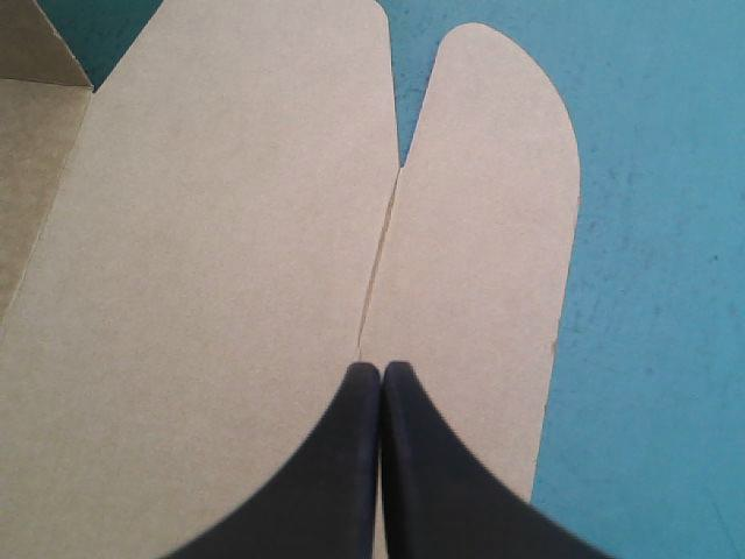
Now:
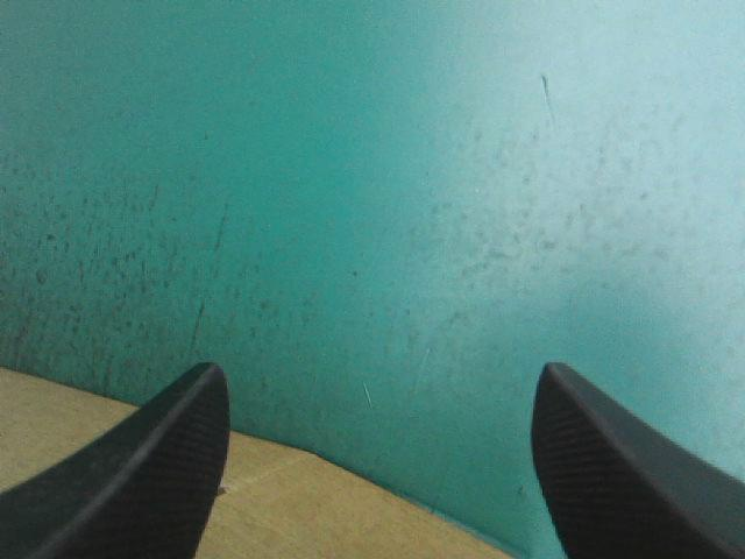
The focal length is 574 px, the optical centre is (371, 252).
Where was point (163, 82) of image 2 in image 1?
out of view
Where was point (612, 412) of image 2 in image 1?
on the gripper
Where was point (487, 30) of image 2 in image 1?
out of view
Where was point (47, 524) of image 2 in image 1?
on the gripper
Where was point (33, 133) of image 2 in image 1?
out of view
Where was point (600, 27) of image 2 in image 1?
out of view
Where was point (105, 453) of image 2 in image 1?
on the gripper
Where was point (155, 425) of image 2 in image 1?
on the gripper
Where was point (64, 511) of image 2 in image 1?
on the gripper
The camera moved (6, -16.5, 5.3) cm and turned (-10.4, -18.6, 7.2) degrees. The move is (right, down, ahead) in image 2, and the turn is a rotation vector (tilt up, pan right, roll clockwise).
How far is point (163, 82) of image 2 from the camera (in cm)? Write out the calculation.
In image 1: out of view, so can't triangulate
Estimated depth ≈ 31.4 cm
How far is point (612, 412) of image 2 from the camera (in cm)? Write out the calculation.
In image 1: it moves with the camera, so can't triangulate
Estimated depth ≈ 9.6 cm
